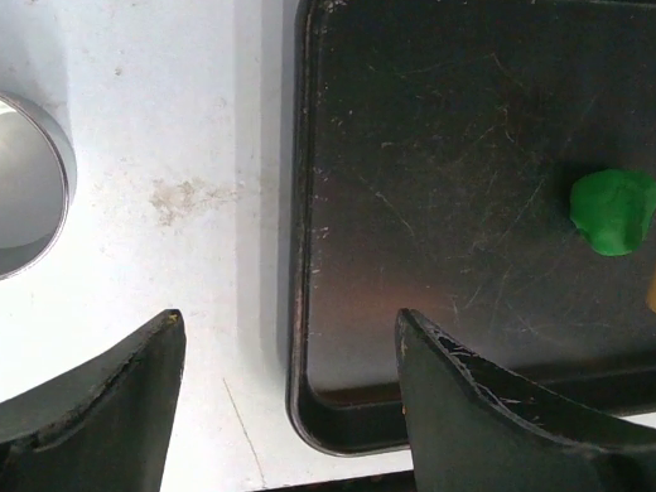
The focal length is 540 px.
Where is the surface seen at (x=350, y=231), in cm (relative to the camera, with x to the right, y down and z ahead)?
(1.0, -0.7, 27.0)

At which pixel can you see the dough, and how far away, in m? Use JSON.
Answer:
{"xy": [615, 210], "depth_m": 0.280}

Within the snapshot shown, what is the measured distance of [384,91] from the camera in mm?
255

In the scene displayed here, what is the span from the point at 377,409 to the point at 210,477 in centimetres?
9.9

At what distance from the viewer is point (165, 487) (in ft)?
0.925

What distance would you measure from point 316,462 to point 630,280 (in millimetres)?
216

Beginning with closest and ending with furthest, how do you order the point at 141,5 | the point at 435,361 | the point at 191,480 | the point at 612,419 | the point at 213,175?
the point at 612,419 → the point at 435,361 → the point at 141,5 → the point at 213,175 → the point at 191,480

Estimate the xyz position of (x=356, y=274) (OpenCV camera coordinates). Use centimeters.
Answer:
(1.4, 1.5, 27.8)

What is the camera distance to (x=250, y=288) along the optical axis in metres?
0.263

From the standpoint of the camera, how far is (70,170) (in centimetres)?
20.9

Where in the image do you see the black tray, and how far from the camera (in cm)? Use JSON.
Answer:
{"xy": [416, 105], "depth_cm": 26.2}

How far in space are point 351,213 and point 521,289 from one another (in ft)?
0.376

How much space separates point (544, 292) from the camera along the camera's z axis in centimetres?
31.7

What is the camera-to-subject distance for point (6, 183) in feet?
0.711

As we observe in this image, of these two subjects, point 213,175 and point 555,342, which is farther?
point 555,342

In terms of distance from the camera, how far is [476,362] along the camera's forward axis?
106 mm

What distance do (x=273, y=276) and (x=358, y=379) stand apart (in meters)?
0.079

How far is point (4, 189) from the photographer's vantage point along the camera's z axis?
21.7 cm

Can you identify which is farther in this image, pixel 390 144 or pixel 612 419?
pixel 390 144
